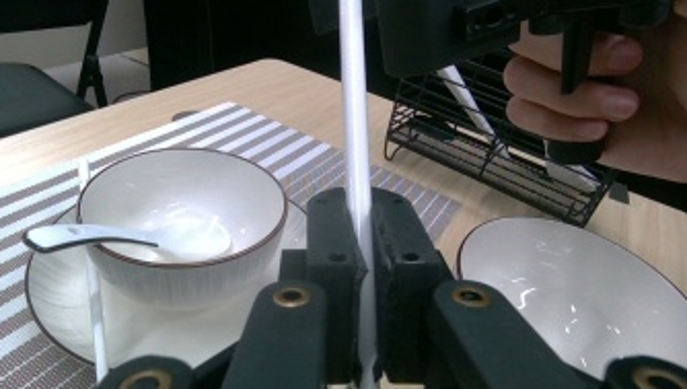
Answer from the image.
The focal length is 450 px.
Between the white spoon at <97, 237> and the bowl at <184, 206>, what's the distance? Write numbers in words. Ninety-one millimetres
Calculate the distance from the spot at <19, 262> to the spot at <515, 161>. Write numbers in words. Four hundred sixty-two millimetres
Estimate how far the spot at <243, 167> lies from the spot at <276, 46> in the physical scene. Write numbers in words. One thousand one hundred ninety-one millimetres
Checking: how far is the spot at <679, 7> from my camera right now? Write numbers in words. One hundred forty-nine millimetres
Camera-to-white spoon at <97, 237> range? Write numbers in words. Two hundred three millimetres
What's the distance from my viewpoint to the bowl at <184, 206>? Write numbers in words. Two hundred ninety-three millimetres
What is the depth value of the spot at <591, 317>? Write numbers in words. Two hundred fifty-seven millimetres
